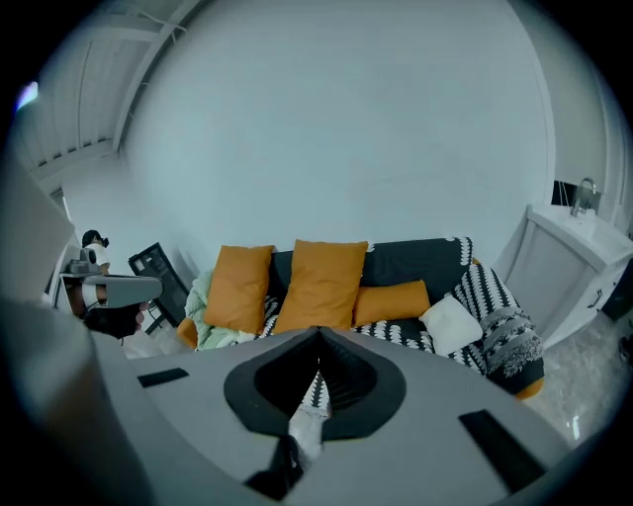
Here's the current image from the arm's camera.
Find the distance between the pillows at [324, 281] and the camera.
Looks like 24 in.
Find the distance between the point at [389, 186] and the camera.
Looks like 23 in.
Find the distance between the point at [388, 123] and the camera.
Looks like 18 in.
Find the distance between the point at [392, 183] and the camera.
Looks like 22 in.
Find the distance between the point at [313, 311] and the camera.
Looks like 23 in.
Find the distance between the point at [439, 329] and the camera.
Looks like 18 in.
